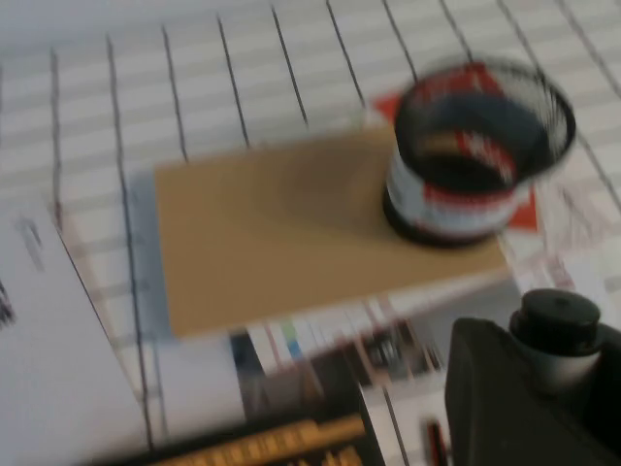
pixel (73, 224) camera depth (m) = 0.428
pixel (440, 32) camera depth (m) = 0.506
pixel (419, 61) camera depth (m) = 0.491
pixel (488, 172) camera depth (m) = 0.314
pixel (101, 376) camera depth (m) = 0.371
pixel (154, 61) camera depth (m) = 0.507
